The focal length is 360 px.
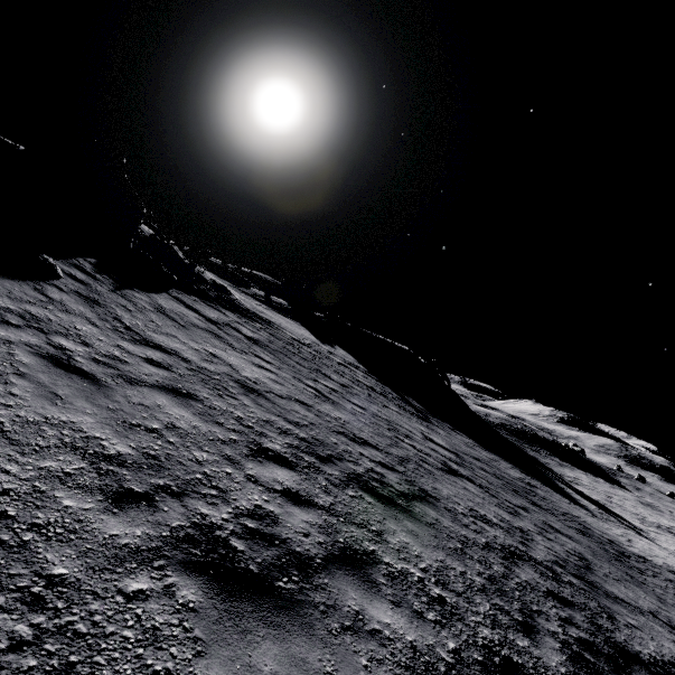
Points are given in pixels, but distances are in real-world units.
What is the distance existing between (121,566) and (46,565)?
52 cm

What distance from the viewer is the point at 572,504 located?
19.6 meters

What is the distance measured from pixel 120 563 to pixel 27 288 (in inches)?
274

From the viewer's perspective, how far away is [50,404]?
443 centimetres

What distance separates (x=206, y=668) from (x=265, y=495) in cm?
245

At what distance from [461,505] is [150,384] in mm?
7890

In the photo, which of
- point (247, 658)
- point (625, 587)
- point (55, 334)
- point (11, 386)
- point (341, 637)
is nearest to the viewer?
point (247, 658)

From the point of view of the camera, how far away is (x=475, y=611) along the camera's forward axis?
497cm

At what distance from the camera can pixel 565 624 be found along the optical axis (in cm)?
602

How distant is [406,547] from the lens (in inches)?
222

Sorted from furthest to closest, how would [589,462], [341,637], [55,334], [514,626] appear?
[589,462] > [55,334] > [514,626] > [341,637]

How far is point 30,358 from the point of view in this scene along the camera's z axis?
5140 mm

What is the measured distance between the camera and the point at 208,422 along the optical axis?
616 centimetres

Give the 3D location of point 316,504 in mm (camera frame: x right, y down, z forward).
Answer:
(-328, 2587, 5467)

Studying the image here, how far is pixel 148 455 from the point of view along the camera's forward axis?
4492 mm

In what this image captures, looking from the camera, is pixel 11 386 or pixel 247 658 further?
pixel 11 386

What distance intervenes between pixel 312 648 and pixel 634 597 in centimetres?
1126

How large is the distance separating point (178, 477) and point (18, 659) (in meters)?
2.30

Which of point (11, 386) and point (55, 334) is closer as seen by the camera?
point (11, 386)

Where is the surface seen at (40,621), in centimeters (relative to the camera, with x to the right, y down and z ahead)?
(-193, 186, 232)

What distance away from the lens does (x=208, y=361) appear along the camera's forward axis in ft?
30.7

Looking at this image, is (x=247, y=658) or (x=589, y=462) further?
(x=589, y=462)

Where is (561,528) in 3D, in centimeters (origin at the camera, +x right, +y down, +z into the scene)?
(798, 686, 1254)
